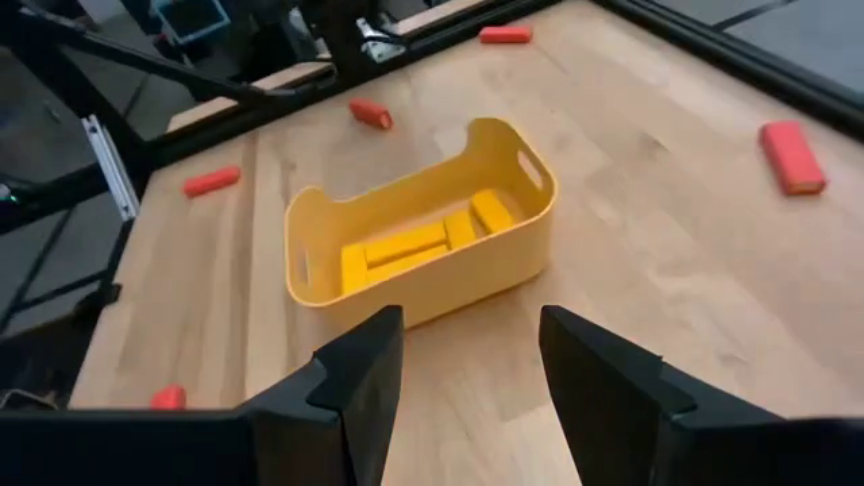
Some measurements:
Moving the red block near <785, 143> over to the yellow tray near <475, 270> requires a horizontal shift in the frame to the left.
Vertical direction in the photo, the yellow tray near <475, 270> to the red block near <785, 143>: up.
